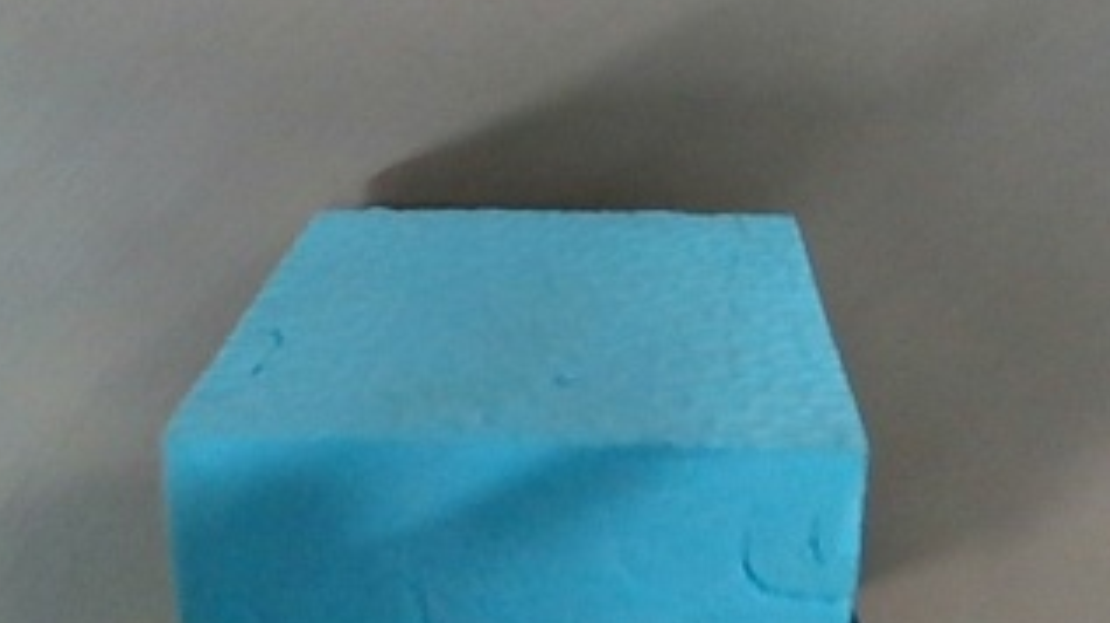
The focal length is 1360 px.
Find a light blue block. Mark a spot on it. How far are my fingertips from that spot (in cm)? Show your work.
Where the fingertips would meet: pixel (535, 610), depth ≈ 16.4 cm
Light blue block: pixel (519, 470), depth ≈ 10.7 cm
Forward = object depth - fingertip depth = 10.7 - 16.4 = -5.7 cm
Right of the fingertips ≈ 0.3 cm
Down from the fingertips ≈ -3.2 cm
Total distance = sqrt(forward^2 + right^2 + down^2) = sqrt((-5.7)^2 + 0.3^2 + (-3.2)^2) = 6.5 cm
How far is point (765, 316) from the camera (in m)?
0.130
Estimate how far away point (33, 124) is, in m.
0.173
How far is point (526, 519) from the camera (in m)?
0.108
